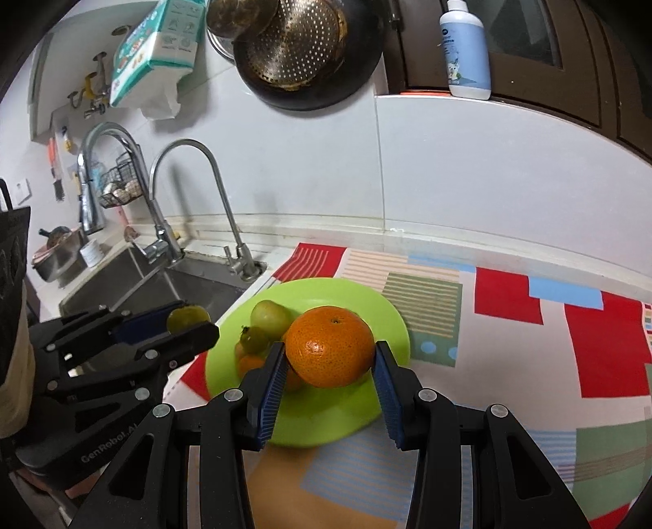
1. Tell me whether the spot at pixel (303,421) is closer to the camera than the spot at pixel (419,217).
yes
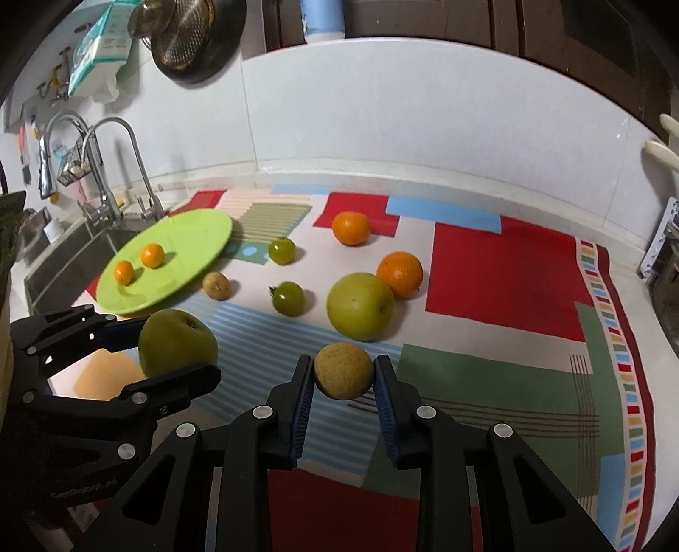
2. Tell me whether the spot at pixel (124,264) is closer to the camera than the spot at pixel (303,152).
yes
